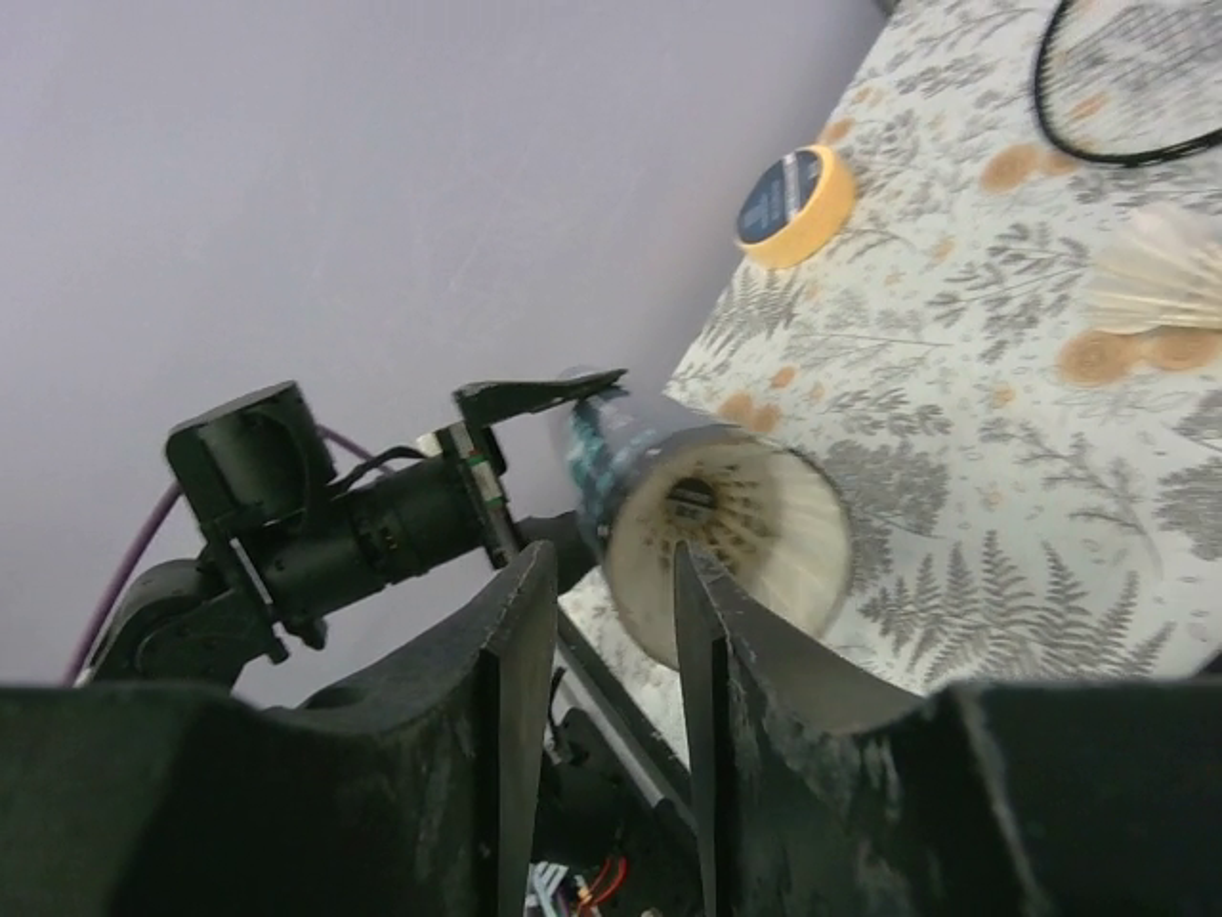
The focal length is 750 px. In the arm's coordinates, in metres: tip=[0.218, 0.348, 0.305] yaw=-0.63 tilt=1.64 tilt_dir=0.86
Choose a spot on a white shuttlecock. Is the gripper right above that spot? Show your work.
White shuttlecock: pixel (1156, 277)
Going straight down, the gripper lands at: (1192, 873)
Offset right in the picture ≈ 0.121 m (measured in the arm's xy plane; from this camera angle, the point appears left of the landing spot)
Offset up in the picture ≈ 0.214 m
Picture right, in the arm's axes = (cos(yaw), sin(yaw)) = (cos(-0.63), sin(-0.63)) = (0.808, -0.589)
Picture up, in the arm's axes = (-sin(yaw), cos(yaw)) = (0.589, 0.808)
Move = offset right × picture right + offset up × picture up = 0.121 × (0.808, -0.589) + 0.214 × (0.589, 0.808) = (0.224, 0.102) m
Goal = tip + move = (0.218, 0.348) + (0.224, 0.102) = (0.442, 0.450) m
Distance to move = √(0.224² + 0.102²) = 0.246 m
Lined up (within 0.02 m)? 0.246 ≥ 0.02, so no
